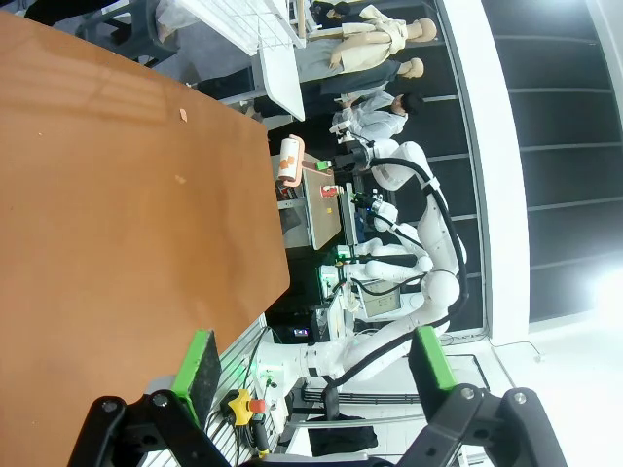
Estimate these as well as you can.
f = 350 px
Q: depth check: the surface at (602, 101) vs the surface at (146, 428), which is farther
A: the surface at (602, 101)
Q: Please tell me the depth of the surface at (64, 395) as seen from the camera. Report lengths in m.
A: 0.31m
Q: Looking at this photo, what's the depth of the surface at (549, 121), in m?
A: 3.18m
